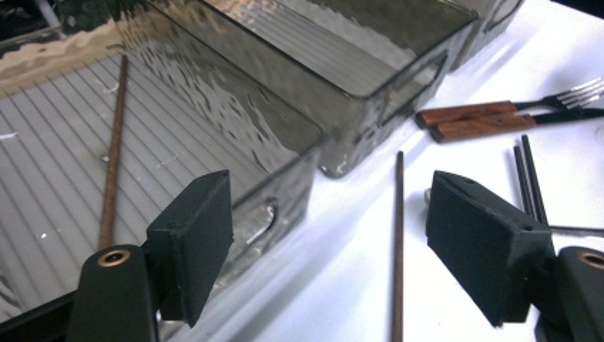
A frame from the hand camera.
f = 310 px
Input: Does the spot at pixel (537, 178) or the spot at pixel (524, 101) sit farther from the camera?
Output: the spot at pixel (524, 101)
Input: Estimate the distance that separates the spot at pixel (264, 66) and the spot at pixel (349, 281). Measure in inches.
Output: 5.7 in
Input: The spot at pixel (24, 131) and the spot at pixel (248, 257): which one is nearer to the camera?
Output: the spot at pixel (248, 257)
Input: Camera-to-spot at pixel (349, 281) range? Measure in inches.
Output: 7.3 in
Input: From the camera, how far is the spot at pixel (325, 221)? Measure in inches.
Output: 8.1 in
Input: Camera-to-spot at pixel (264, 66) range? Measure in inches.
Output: 7.9 in
